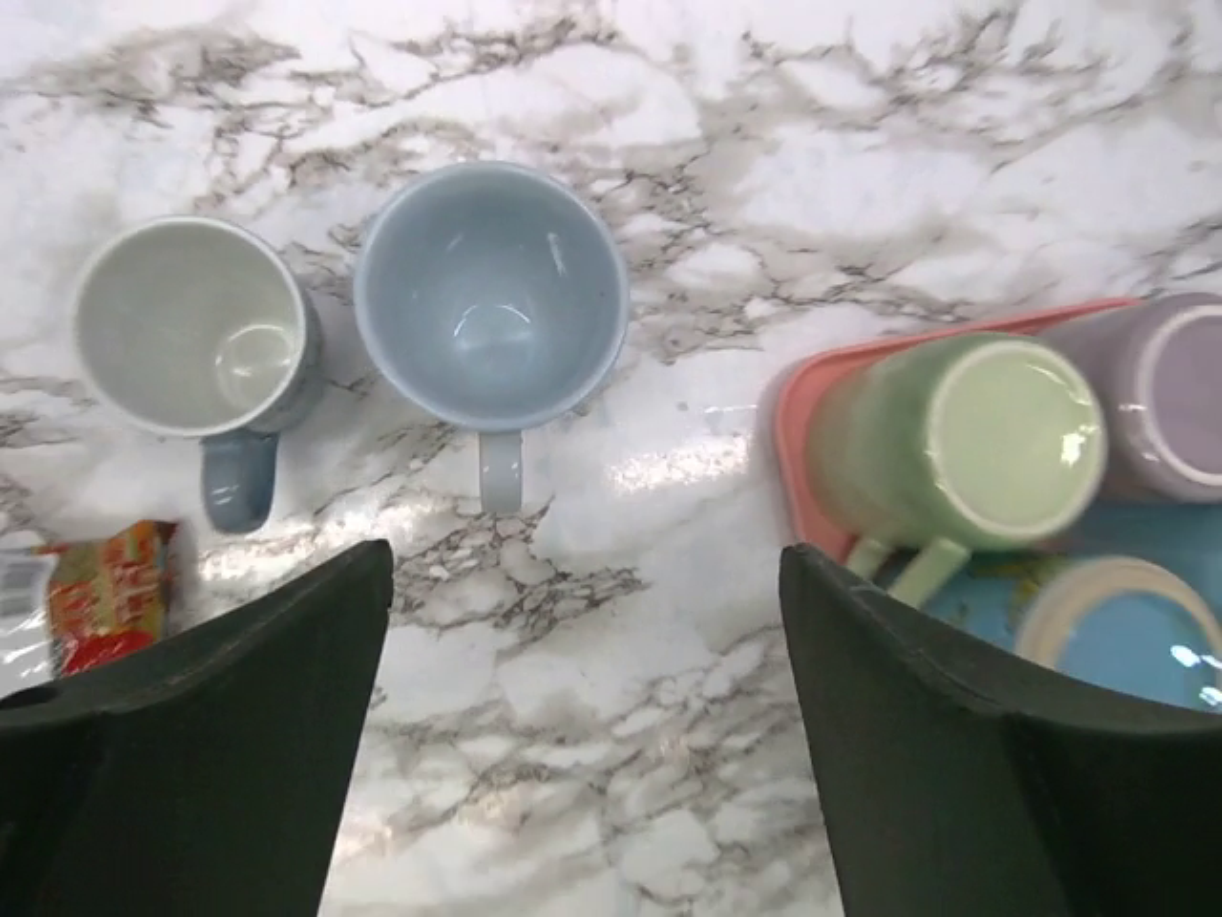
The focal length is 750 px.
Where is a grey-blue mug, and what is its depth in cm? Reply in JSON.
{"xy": [491, 287], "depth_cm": 29.8}
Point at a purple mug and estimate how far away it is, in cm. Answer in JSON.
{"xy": [1169, 383], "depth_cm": 28.2}
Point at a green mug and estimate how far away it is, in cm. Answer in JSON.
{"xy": [974, 449], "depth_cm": 26.5}
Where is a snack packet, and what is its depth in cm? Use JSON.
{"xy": [96, 574], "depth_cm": 26.9}
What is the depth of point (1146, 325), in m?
0.285
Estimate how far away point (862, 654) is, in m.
0.102
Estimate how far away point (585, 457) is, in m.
0.334
